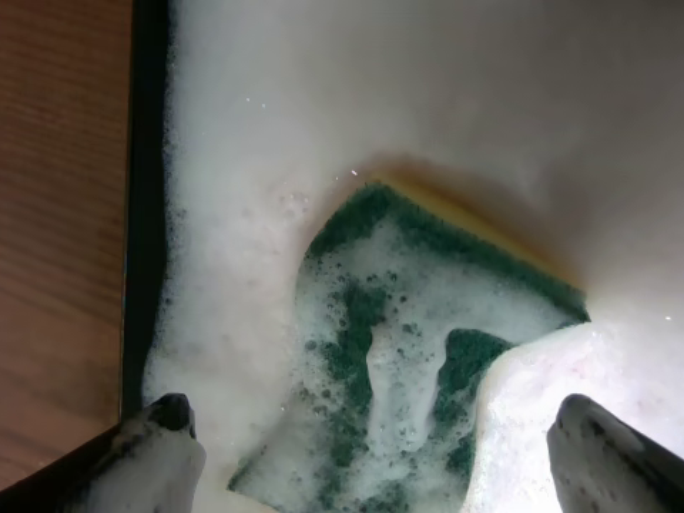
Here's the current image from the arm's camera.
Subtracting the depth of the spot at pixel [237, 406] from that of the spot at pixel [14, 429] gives 41 millimeters.
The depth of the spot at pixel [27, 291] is 202 millimeters.
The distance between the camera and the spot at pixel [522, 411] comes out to 159 millimeters.
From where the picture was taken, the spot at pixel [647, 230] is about 134 millimeters away.
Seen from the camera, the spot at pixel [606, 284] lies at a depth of 142 millimeters.
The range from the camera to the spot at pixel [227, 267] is 175 millimeters.
